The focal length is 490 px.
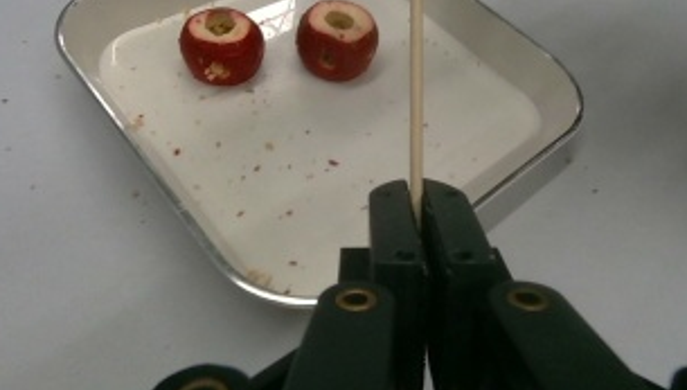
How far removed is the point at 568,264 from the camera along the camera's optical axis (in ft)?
0.525

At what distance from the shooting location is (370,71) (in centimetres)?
19.7

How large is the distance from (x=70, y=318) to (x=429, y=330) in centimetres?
10.2

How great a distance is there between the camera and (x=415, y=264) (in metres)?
0.075

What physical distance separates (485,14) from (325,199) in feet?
0.362

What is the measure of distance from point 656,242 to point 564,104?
0.060 metres

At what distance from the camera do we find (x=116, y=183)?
158mm

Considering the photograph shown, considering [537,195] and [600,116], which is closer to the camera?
[537,195]

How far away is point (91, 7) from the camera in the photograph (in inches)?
7.06

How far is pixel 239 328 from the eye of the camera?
0.137m

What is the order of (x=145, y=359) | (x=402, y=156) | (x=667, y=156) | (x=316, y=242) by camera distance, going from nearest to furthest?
1. (x=145, y=359)
2. (x=316, y=242)
3. (x=402, y=156)
4. (x=667, y=156)

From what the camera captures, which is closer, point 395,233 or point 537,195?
point 395,233

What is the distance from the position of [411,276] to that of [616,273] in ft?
0.388

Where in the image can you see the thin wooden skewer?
(415,71)

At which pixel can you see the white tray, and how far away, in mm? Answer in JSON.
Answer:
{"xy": [516, 71], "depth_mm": 201}

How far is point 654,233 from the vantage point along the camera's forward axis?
0.563 ft

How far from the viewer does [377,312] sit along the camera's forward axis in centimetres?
6.7

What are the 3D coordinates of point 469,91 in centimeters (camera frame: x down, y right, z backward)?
(-4.2, 5.2, -19.8)

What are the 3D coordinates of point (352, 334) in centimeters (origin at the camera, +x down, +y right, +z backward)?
(1.8, 0.1, -6.3)
